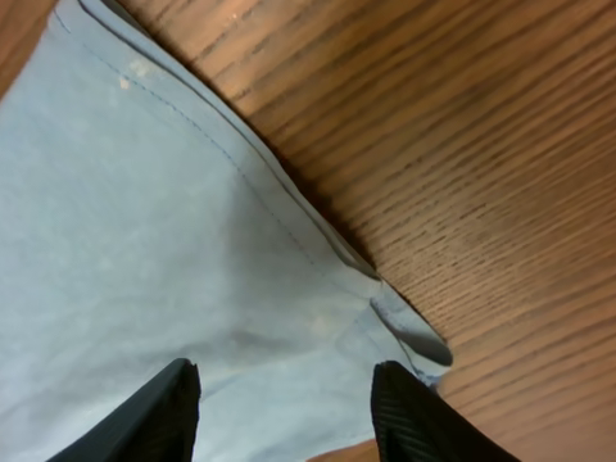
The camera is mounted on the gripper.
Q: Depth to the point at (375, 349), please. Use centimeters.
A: 19 centimeters.
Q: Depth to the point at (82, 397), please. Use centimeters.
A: 21 centimeters.
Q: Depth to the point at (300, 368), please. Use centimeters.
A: 20 centimeters.
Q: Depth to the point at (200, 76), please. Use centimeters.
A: 14 centimeters.
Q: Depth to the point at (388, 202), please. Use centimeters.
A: 16 centimeters.
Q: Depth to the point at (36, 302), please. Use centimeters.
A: 18 centimeters.
